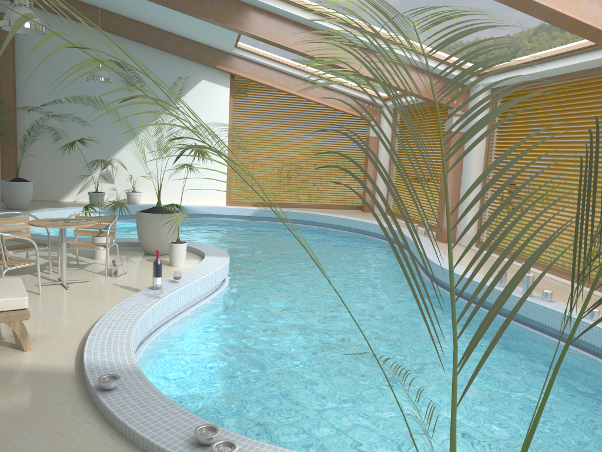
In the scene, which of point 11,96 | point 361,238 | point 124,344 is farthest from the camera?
point 11,96

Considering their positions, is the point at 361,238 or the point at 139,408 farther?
the point at 361,238

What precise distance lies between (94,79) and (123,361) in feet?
29.0

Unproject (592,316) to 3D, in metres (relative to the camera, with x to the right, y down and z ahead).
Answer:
(3.01, 0.94, 5.38)

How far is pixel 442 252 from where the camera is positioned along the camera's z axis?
30.6 feet

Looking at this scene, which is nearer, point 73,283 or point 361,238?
point 73,283

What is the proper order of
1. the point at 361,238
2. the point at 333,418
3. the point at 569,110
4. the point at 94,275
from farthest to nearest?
the point at 361,238 > the point at 569,110 > the point at 94,275 > the point at 333,418

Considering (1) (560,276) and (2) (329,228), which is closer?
(1) (560,276)

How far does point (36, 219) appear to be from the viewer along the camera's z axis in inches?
253

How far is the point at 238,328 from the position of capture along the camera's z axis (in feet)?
18.3

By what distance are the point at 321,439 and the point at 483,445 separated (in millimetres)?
1101

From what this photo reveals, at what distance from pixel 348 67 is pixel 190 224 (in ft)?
18.5

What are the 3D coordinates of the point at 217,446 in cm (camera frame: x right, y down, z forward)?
(-43, 112, 266)

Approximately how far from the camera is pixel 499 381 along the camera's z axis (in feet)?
15.0

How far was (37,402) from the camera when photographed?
3274 millimetres

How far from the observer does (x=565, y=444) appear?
3.60 metres

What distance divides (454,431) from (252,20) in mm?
9094

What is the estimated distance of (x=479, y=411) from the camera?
158 inches

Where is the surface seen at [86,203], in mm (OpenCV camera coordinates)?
(-5686, -601, 13834)

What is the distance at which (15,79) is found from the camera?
13250mm

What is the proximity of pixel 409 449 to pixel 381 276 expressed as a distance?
198 inches

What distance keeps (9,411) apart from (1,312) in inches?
40.2

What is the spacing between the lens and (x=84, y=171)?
13.9 metres
